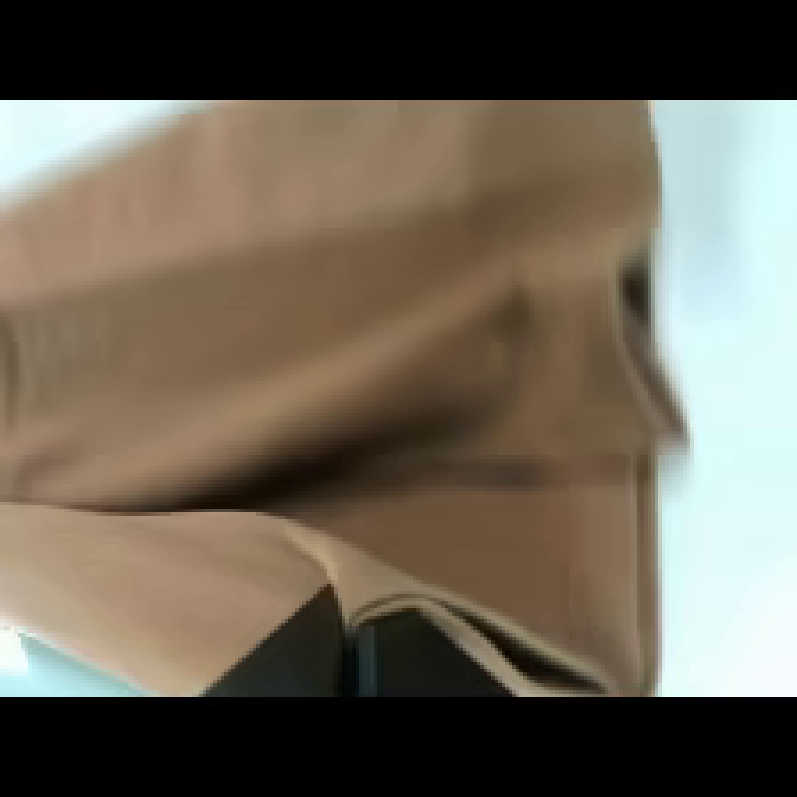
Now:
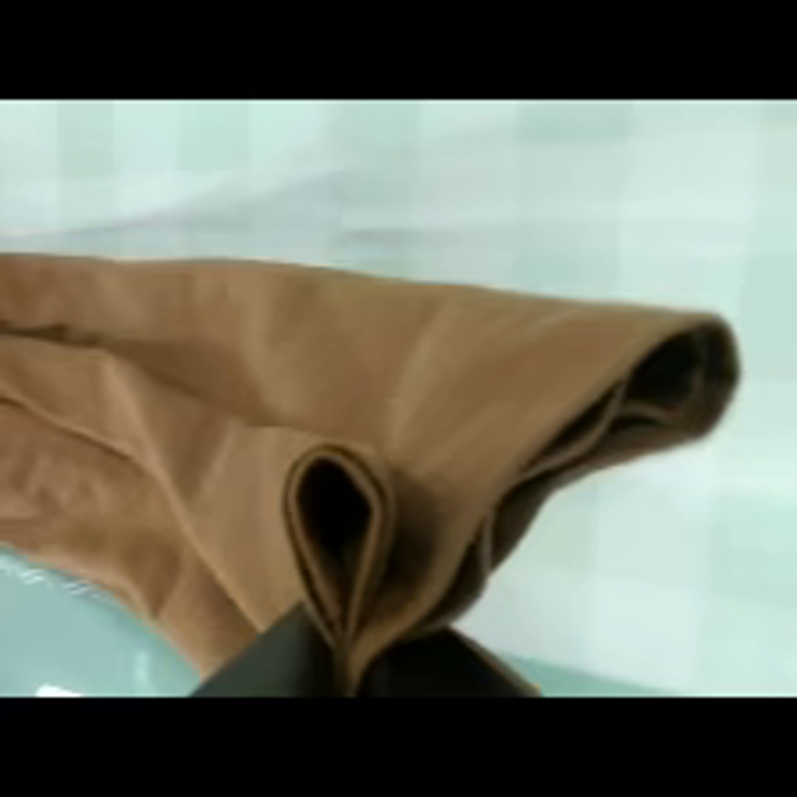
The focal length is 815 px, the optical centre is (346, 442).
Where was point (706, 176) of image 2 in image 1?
out of view
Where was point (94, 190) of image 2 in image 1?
[41, 182]
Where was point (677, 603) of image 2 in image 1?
[770, 599]
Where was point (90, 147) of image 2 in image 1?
[29, 134]
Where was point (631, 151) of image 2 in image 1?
out of view
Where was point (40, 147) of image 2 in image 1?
out of view
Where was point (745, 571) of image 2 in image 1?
out of view
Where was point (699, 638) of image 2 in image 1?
out of view
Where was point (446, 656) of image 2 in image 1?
on the gripper
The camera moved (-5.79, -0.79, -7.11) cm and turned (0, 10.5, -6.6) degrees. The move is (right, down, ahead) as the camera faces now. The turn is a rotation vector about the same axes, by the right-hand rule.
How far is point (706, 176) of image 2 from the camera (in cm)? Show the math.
Same point in image 1: out of view, so can't triangulate
Depth ≈ 26.4 cm
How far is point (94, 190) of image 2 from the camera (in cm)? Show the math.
Same point in image 1: (41, 182)
Lens distortion: small
Corrected for the turn = (41, 182) rotated by (0, -10.5, 6.6) degrees = (-107, 114)
Parallax in x = -107 - 94 = -201 px
Pixels from centre = -107 - 346 = -453 px
Depth = (focal length * move right - pixels from centre * move ahead) / parallax = (815 * (-5.79) - (-453) * (-7.11)) / (-201) = (-4718.85 - 3220.83) / (-201) = -7939.68 / (-201) = 39.5 cm
